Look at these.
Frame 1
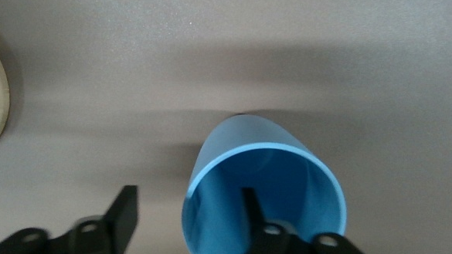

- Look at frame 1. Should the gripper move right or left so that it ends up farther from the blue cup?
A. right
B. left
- B.
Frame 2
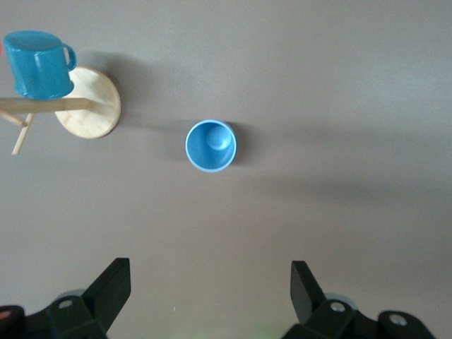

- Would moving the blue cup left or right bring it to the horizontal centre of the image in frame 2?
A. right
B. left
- A.
